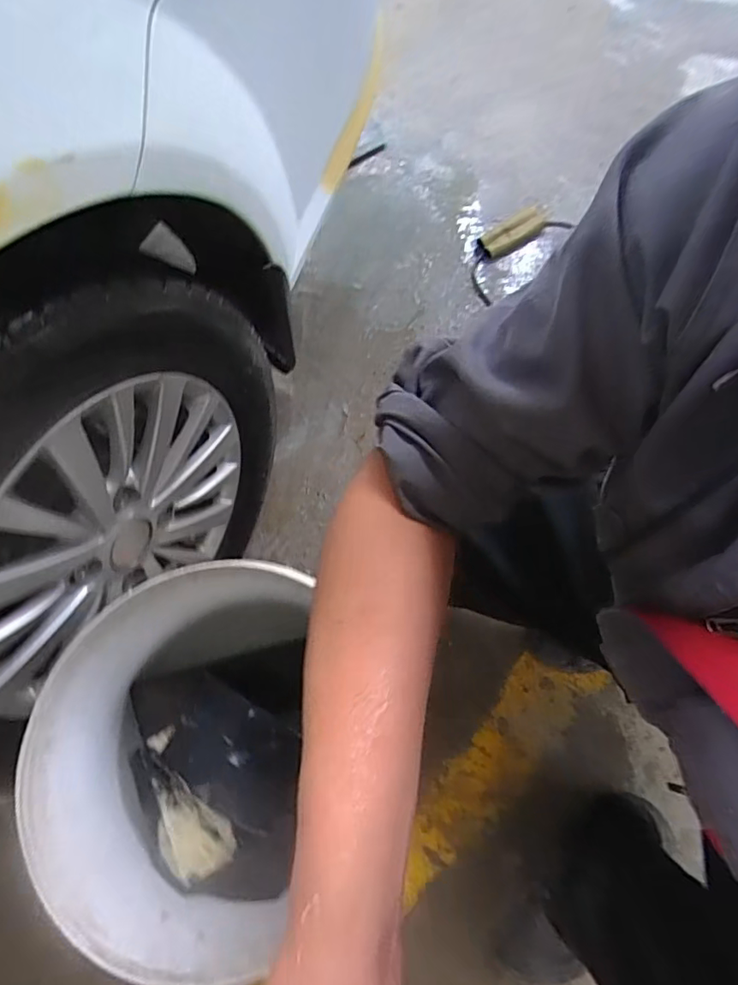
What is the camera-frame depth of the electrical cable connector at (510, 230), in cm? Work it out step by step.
Opposite edges: (475, 254), (545, 213)
Physical span parallel to the image plane ≈ 16.5 cm
Span in pixels = √((545 - 475)² + (254 - 213)²) = 81 px
Focal length ≈ 540 px
Distance = focal length × physical span / span in pixels = 540 × 16.5 / 81 = 110.0 cm
